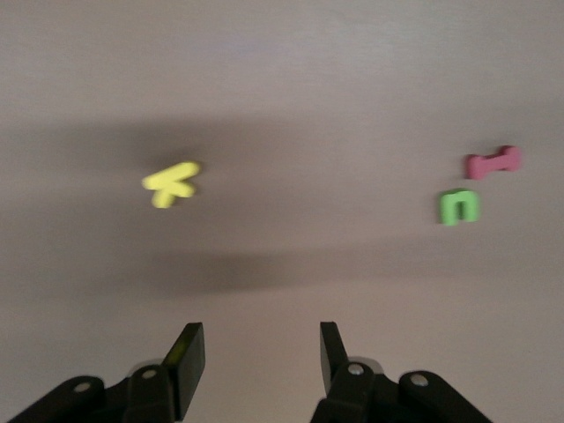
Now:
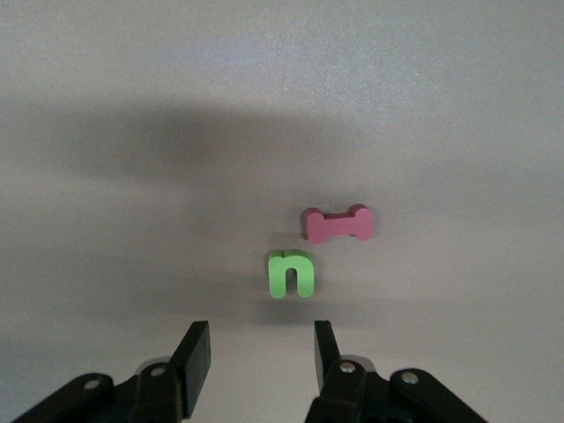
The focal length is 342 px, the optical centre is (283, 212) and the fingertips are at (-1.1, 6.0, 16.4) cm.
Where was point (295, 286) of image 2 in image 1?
[463, 214]
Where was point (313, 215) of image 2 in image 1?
[472, 159]
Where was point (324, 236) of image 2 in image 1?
[483, 173]
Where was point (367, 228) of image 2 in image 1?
[516, 162]
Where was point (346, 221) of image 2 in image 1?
[498, 159]
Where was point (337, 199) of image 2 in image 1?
[489, 144]
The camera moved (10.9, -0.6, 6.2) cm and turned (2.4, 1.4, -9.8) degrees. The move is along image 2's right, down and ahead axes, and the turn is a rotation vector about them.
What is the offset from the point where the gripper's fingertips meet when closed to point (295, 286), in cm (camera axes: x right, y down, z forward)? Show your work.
In image 1: (463, 214)
Lens distortion: small
Corrected for the turn = (463, 214) rotated by (-2.4, -1.4, 9.8) degrees = (449, 258)
Parallax in x = 449 - 295 = 154 px
Pixels from centre = 449 - 283 = 166 px
Depth = (focal length * move right - pixels from centre * move ahead) / parallax = (342 * 10.9 - 166 * 6.2) / 154 = (3727.8 - 1029.2) / 154 = 2698.6 / 154 = 17.5 cm
Right of the camera = (x - centre x) * depth / focal length = (295 - 283) * 17.5 / 342 = 0.6 cm
Down from the camera = (y - centre y) * depth / focal length = (286 - 212) * 17.5 / 342 = 3.8 cm
Offset = (right, down, depth) - fingertips = (0.6, 3.8, 17.5) - (-1.1, 6.0, 16.4) = (1.7, -2.2, 1.1) cm
Is that point where the fingertips would close? no
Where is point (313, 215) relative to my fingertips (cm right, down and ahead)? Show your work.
In image 1: (472, 159)
Lens distortion: small
Corrected for the turn = (472, 159) rotated by (-2.4, -1.4, 9.8) degrees = (466, 206)
Parallax in x = 466 - 313 = 153 px
Pixels from centre = 466 - 283 = 183 px
Depth = (focal length * move right - pixels from centre * move ahead) / parallax = (342 * 10.9 - 183 * 6.2) / 153 = (3727.8 - 1134.6) / 153 = 2593.2 / 153 = 16.9 cm
Right of the camera = (x - centre x) * depth / focal length = (313 - 283) * 16.9 / 342 = 1.5 cm
Down from the camera = (y - centre y) * depth / focal length = (215 - 212) * 16.9 / 342 = 0.1 cm
Offset = (right, down, depth) - fingertips = (1.5, 0.1, 16.9) - (-1.1, 6.0, 16.4) = (2.6, -5.9, 0.5) cm
Is that point where the fingertips would close? no
